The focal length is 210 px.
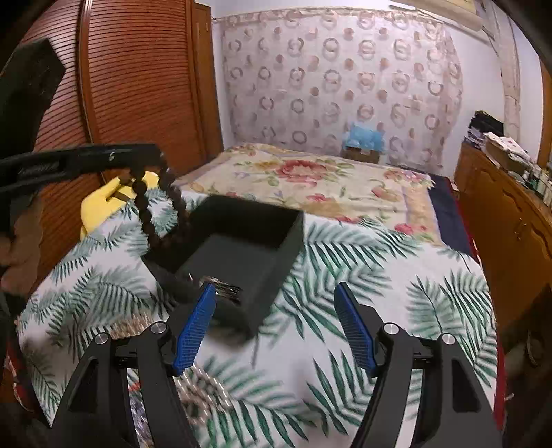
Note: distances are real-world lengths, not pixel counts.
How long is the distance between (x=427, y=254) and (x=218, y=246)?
279 mm

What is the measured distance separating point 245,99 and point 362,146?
4.093 ft

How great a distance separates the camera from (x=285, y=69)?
5.089ft

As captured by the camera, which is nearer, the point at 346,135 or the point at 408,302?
the point at 408,302

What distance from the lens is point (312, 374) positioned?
0.145m

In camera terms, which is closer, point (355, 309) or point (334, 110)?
point (355, 309)

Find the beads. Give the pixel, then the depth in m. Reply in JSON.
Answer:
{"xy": [147, 218], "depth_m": 0.159}

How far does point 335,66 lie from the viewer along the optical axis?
1.388 m

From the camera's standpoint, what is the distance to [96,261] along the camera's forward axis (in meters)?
0.260

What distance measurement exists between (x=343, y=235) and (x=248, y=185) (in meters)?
0.807

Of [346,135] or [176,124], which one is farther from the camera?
[346,135]

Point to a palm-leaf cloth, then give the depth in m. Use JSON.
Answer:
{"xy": [362, 276], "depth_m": 0.220}

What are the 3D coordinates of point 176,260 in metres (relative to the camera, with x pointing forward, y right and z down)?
(0.229, -0.115, 0.032)

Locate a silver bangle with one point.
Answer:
(221, 288)

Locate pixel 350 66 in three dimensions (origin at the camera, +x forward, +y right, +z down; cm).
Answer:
(134.0, 65.7, -144.9)

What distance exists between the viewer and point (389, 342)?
0.065m

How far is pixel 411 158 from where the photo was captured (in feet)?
5.166

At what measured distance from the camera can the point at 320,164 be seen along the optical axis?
3.827ft

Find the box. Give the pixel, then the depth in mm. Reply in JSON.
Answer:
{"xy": [242, 221], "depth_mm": 265}

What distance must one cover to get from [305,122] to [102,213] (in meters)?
1.849

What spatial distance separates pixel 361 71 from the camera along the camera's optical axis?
1.335 meters
